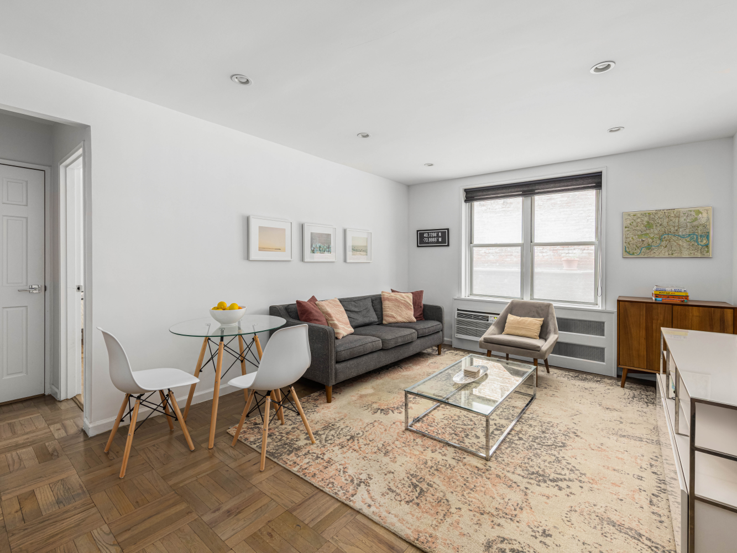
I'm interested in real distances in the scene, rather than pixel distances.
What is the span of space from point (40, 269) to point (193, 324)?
179 centimetres

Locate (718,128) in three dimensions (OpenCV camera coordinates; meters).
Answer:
(3.28, -1.39, 3.23)

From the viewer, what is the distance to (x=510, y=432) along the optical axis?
265 centimetres

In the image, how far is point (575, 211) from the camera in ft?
14.5

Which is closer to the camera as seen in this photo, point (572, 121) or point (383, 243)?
point (572, 121)

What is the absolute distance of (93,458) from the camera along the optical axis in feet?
7.61

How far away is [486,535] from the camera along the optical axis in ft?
5.43

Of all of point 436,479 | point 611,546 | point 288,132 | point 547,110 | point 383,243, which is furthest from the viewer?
point 383,243

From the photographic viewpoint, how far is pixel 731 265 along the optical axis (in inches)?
135

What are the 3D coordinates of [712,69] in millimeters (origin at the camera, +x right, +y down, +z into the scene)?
(2262, -1361, 2265)

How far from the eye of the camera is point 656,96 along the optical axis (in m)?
2.65

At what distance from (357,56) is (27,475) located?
3.27 m

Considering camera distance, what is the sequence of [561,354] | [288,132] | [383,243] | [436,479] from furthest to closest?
[383,243], [561,354], [288,132], [436,479]

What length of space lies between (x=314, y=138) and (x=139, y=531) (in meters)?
3.37

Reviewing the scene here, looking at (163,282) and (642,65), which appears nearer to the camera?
(642,65)

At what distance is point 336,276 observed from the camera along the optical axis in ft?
15.2

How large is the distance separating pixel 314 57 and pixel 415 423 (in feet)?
8.89

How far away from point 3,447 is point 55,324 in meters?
1.22

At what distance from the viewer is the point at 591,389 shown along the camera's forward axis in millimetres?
3563

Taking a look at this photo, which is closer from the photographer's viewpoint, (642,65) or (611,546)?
(611,546)

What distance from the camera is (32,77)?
2.34 metres

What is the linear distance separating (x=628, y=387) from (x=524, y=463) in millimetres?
2168

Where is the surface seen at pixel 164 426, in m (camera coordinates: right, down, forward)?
(-1.62, 1.19, 2.79)
